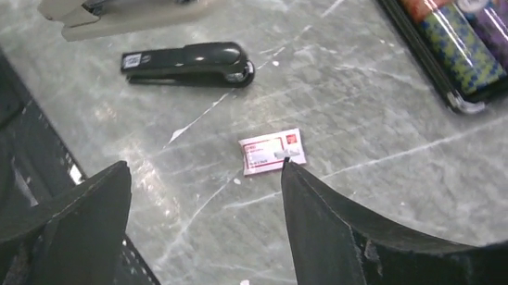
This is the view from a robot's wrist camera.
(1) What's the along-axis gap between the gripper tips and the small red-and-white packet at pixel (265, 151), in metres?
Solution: 0.147 m
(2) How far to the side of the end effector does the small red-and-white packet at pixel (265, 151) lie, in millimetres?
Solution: right: 55 mm
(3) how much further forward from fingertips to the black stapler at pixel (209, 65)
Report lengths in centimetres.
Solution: 20.4 cm
